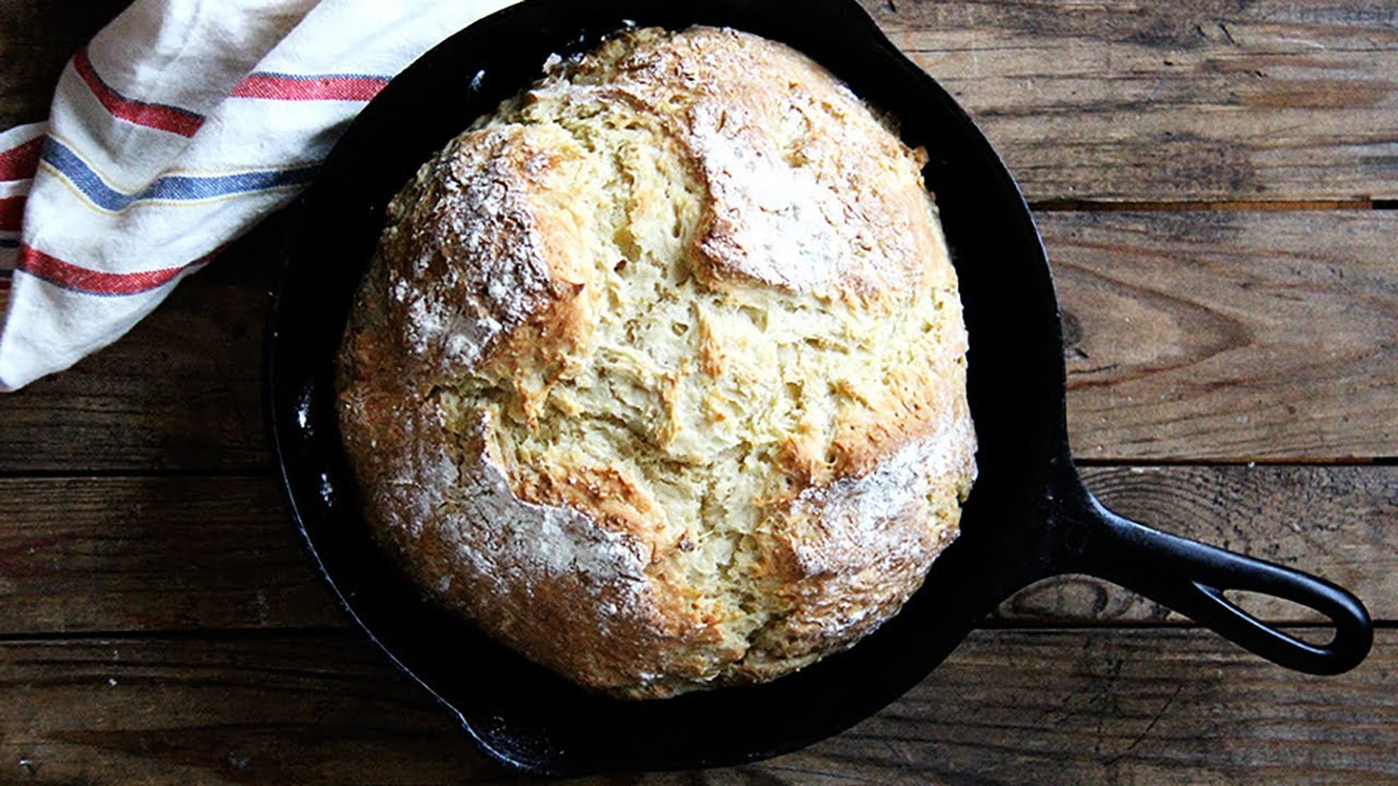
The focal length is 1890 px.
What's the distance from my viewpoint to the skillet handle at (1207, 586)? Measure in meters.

0.706 m

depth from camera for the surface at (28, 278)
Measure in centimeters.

72.9 cm

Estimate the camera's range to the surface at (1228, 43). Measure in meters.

0.808 m

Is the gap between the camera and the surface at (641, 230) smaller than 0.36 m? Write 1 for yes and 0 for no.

0

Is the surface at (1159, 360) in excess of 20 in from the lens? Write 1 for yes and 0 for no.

1

